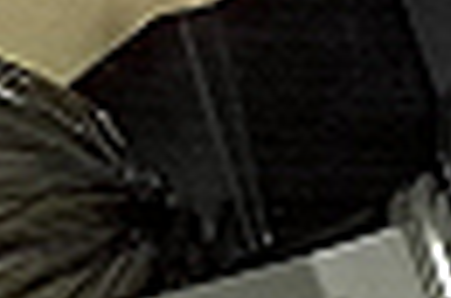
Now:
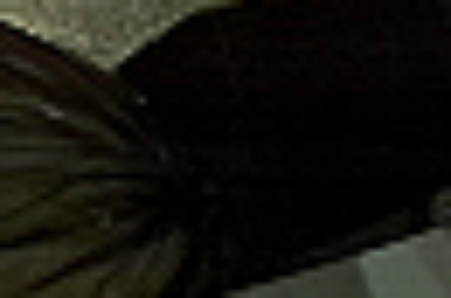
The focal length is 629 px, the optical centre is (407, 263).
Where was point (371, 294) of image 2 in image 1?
[323, 293]
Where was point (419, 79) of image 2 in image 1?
[381, 81]
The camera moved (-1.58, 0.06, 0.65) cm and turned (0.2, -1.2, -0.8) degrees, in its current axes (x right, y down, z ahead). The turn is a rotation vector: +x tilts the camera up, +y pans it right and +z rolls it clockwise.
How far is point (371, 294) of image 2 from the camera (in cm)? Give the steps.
Same point in image 1: (323, 293)
Lens distortion: small
With the camera's turn undone = (323, 293) rotated by (-0.2, 1.2, 0.8) degrees = (336, 294)
Parallax in x = 336 - 371 = -35 px
Pixels from centre = 336 - 407 = -71 px
Depth = (focal length · move right - pixels from centre · move ahead) / parallax = (629 · (-1.58) - (-71) · 0.65) / (-35) = (-993.82 - (-46.15)) / (-35) = -947.67 / (-35) = 27.1 cm
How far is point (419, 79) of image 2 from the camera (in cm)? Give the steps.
Same point in image 1: (381, 81)
Lens distortion: small
With the camera's turn undone = (381, 81) rotated by (-0.2, 1.2, 0.8) degrees = (397, 83)
Parallax in x = 397 - 419 = -22 px
Pixels from centre = 397 - 407 = -10 px
Depth = (focal length · move right - pixels from centre · move ahead) / parallax = (629 · (-1.58) - (-10) · 0.65) / (-22) = (-993.82 - (-6.5)) / (-22) = -987.32 / (-22) = 44.9 cm
